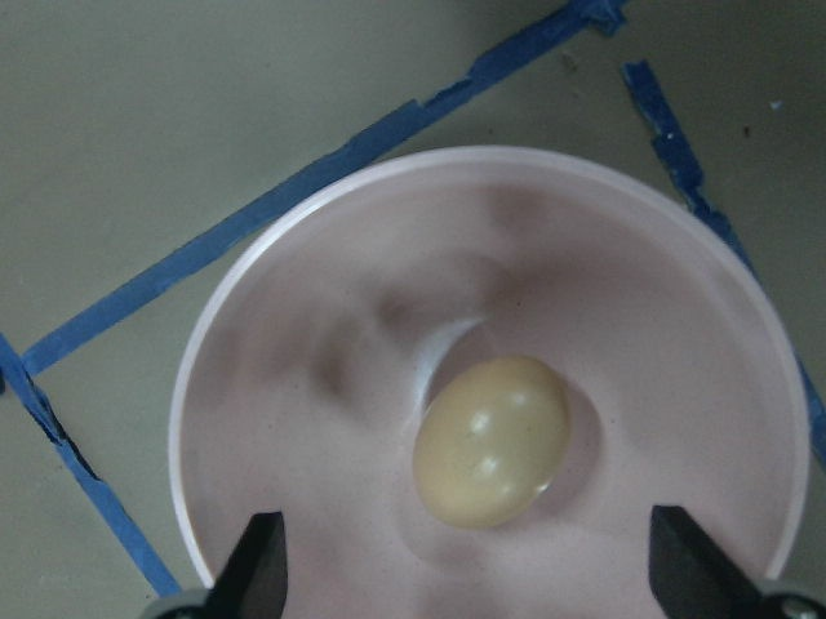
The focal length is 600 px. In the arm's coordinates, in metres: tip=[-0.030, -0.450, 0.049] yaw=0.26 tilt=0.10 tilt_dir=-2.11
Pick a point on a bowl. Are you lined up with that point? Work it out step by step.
Bowl: at (434, 263)
Spot straight below the gripper: (462, 499)
Error right in the picture ≈ -0.009 m
Error up in the picture ≈ 0.067 m
Picture right, in the arm's axes = (cos(yaw), sin(yaw)) = (cos(0.26), sin(0.26)) = (0.966, 0.257)
Picture up, in the arm's axes = (-sin(yaw), cos(yaw)) = (-0.257, 0.966)
Move = error right · picture right + error up · picture up = -0.009 · (0.966, 0.257) + 0.067 · (-0.257, 0.966) = (-0.026, 0.062) m
New position = tip + move = (-0.030, -0.450) + (-0.026, 0.062) = (-0.056, -0.388) m
Distance to move = √((-0.026)² + 0.062²) = 0.067 m
Lined up (within 0.02 m)? 0.067 ≥ 0.02, so no
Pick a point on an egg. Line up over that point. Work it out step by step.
Egg: at (494, 432)
Spot straight below the gripper: (462, 499)
Error right in the picture ≈ 0.010 m
Error up in the picture ≈ 0.020 m
Picture right, in the arm's axes = (cos(yaw), sin(yaw)) = (cos(0.26), sin(0.26)) = (0.966, 0.257)
Picture up, in the arm's axes = (-sin(yaw), cos(yaw)) = (-0.257, 0.966)
Move = error right · picture right + error up · picture up = 0.010 · (0.966, 0.257) + 0.020 · (-0.257, 0.966) = (0.005, 0.022) m
New position = tip + move = (-0.030, -0.450) + (0.005, 0.022) = (-0.025, -0.428) m
Distance to move = √(0.005² + 0.022²) = 0.023 m
Lined up before moving (within 0.02 m)? 0.023 ≥ 0.02, so no
